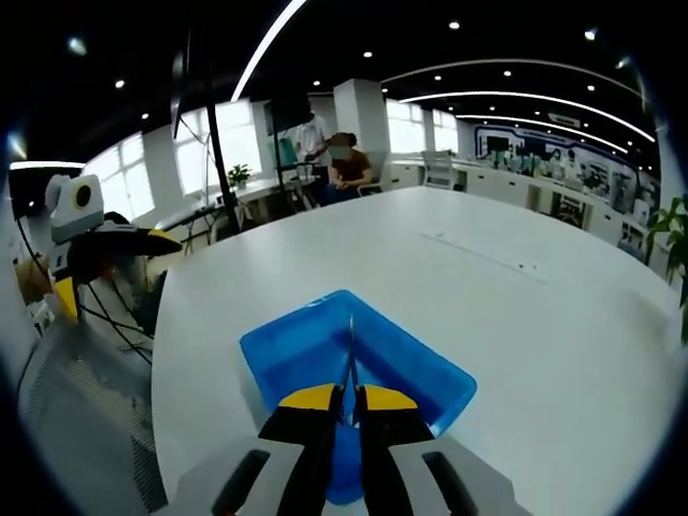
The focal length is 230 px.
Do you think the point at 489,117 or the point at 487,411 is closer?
the point at 487,411

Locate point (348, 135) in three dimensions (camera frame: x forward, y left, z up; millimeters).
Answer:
(1829, -15, 1293)

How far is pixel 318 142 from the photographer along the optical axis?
2255 mm

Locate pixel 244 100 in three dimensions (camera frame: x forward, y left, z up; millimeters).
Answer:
(3018, 1942, 3305)

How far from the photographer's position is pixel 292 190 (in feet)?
7.061

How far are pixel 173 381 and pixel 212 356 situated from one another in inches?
2.61

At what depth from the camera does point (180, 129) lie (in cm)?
258.9

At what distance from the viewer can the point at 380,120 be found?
3.485 meters

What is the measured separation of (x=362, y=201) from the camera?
830 millimetres

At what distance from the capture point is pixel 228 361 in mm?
229

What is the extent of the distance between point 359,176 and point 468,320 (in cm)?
206.8

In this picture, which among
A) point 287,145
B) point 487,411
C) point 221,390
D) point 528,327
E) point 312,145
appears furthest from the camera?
point 312,145

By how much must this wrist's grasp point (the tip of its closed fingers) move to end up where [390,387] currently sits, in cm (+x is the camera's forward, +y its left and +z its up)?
(6.0, -3.5, -4.0)

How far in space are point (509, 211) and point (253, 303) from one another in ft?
2.764

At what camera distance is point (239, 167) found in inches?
102.46

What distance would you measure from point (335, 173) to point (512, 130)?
21.514 feet

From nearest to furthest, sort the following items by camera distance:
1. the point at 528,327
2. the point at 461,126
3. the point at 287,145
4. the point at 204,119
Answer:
1. the point at 528,327
2. the point at 287,145
3. the point at 204,119
4. the point at 461,126

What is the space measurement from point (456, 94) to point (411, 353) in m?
5.584

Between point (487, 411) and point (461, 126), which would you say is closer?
point (487, 411)

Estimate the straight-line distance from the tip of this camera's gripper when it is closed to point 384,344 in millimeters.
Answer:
81

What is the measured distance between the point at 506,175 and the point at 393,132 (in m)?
3.588

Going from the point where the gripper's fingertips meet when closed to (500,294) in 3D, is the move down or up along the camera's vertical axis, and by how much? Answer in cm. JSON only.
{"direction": "up", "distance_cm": 3.4}

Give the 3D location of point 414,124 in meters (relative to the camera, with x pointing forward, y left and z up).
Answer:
(4.684, -1.713, 3.853)

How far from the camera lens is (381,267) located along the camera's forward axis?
386 mm

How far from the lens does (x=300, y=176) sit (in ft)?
7.303

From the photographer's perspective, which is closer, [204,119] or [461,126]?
[204,119]

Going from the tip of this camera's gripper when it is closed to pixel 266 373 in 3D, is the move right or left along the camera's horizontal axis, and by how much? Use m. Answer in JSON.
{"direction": "left", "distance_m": 0.087}
